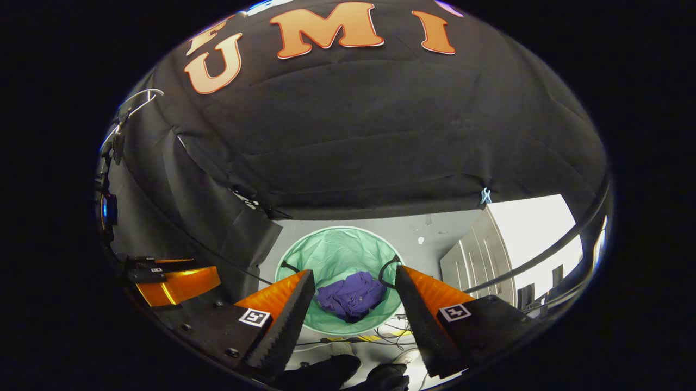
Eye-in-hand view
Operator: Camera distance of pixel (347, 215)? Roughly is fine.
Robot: I'd say 129cm.
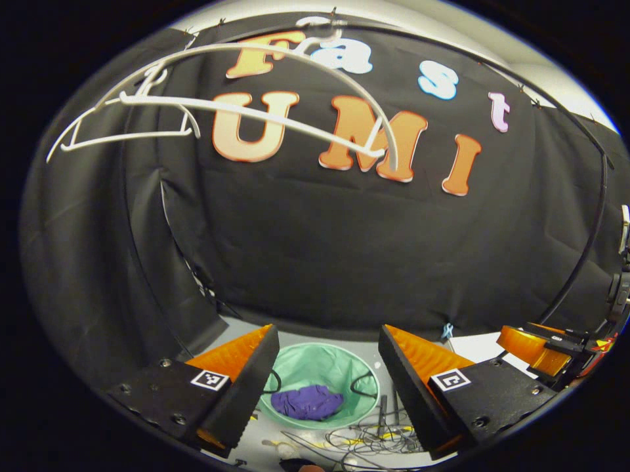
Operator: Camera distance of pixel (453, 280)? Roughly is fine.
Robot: I'd say 83cm.
